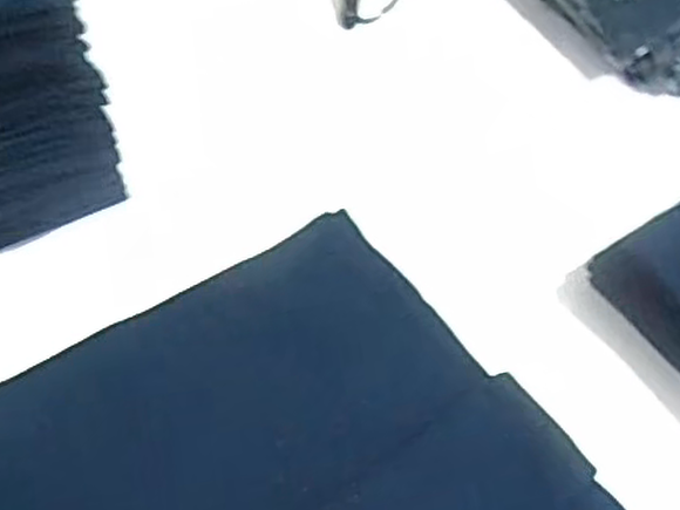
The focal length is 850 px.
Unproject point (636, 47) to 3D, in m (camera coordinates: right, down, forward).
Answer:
(0.311, -0.218, 0.919)

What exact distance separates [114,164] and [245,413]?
265mm

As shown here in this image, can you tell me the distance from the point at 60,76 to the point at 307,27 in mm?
312

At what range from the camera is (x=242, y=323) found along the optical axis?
713 mm

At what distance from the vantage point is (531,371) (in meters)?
0.77

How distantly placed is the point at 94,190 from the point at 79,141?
4.7cm

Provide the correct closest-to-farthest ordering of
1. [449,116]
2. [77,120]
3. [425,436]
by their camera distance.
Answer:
[425,436] → [77,120] → [449,116]

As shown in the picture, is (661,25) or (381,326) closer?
(381,326)

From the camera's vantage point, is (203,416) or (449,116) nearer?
(203,416)

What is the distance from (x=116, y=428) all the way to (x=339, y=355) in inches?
7.37

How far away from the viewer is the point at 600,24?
36.91 inches

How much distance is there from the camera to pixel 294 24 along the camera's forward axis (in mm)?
936

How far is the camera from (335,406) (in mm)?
680

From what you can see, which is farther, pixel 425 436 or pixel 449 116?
pixel 449 116

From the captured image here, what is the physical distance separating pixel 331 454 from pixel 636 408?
0.27 m

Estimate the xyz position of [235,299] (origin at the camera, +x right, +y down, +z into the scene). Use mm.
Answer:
(-91, 39, 723)

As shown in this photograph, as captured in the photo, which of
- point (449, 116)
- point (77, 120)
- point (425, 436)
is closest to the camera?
point (425, 436)

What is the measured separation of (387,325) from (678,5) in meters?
0.51

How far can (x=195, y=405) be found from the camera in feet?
2.21

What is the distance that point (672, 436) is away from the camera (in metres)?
0.71

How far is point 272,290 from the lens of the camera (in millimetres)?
728

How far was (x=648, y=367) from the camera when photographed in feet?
2.40

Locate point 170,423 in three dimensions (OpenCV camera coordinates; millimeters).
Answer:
(-135, 134, 662)
